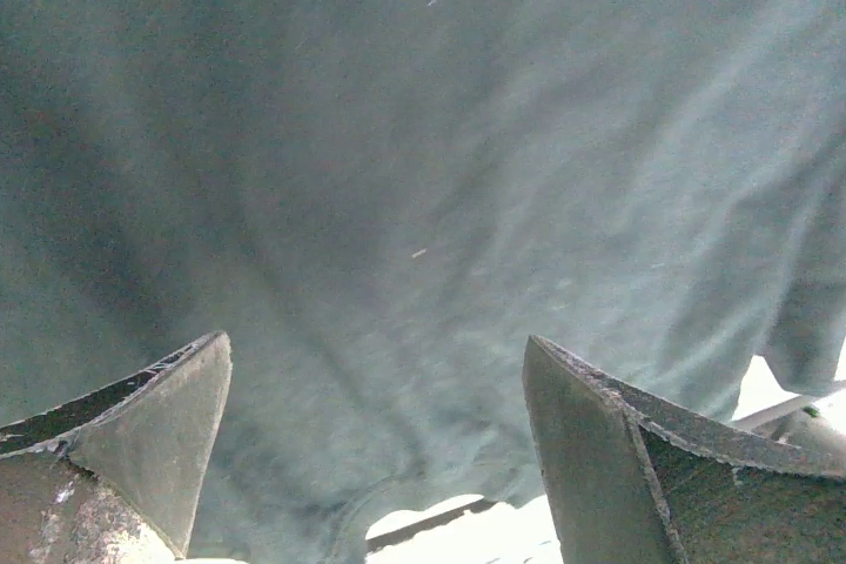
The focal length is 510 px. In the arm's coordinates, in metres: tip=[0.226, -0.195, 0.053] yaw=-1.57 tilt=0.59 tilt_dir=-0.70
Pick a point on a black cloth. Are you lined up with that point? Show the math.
Black cloth: pixel (385, 185)
Going straight down, the gripper lands at: (328, 288)
Error right in the image ≈ 0.021 m
Error up in the image ≈ 0.036 m
Image right, in the arm's axes = (cos(yaw), sin(yaw)) = (cos(-1.57), sin(-1.57)) = (0.001, -1.000)
Image up, in the arm's axes = (-sin(yaw), cos(yaw)) = (1.000, 0.001)
Move = error right × image right + error up × image up = 0.021 × (0.001, -1.000) + 0.036 × (1.000, 0.001) = (0.036, -0.021) m
Target = tip + move = (0.226, -0.195) + (0.036, -0.021) = (0.262, -0.216) m
Length of the move = √(0.036² + (-0.021)²) = 0.042 m
Lined up (within 0.02 m)? 0.042 ≥ 0.02, so no
